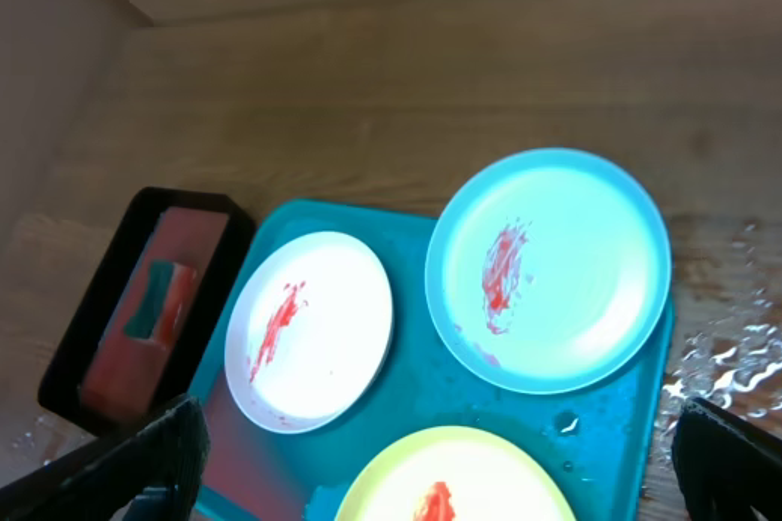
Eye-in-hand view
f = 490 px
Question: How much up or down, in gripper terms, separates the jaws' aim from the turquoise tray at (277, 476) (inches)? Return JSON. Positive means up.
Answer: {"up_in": -11.2}

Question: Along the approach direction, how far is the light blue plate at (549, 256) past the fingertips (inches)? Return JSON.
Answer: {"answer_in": 10.8}

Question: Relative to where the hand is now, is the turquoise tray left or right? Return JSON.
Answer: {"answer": "left"}

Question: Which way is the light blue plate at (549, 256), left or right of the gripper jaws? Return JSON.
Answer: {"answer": "right"}

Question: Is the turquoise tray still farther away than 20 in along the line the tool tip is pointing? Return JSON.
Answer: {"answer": false}

